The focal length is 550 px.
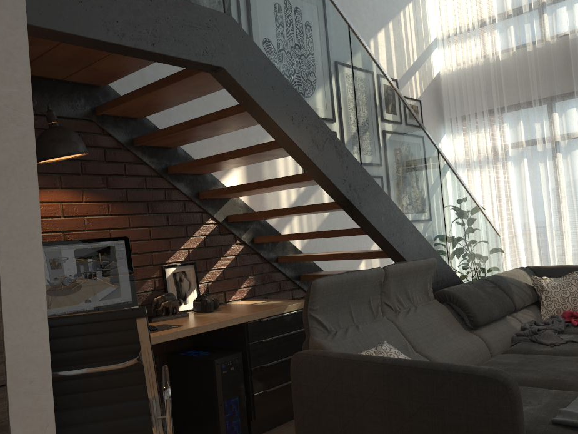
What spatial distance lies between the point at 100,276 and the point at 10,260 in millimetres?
1535

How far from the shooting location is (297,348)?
3.67 meters

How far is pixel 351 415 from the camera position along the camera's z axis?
240 cm

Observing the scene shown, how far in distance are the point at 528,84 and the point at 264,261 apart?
3899 mm

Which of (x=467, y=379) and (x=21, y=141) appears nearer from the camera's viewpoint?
(x=21, y=141)

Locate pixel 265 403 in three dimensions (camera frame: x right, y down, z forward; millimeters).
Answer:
(-146, 1146, 3405)

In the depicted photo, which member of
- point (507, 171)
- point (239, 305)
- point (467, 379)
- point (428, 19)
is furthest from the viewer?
point (428, 19)

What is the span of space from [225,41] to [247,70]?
172 millimetres

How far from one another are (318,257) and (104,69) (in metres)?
2.02

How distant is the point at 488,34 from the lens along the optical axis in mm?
6381

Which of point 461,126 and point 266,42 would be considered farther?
point 461,126

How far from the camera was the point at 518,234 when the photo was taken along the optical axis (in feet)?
20.6

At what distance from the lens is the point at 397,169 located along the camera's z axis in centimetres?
374

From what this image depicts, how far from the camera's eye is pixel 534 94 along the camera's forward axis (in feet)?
20.0

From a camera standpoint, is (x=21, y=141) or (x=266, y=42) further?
(x=266, y=42)

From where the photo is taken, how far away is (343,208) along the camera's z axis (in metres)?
3.31

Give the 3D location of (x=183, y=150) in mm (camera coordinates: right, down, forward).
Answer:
(-734, -462, 3842)

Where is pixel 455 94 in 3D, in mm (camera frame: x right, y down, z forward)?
(2009, -1471, 6693)

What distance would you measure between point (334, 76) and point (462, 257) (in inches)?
75.3

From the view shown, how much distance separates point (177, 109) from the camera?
384 centimetres

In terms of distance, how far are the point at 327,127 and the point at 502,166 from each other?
3.91 meters

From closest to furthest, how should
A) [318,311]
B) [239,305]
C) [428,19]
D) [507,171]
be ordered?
1. [318,311]
2. [239,305]
3. [507,171]
4. [428,19]

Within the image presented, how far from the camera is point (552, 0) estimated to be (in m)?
5.99
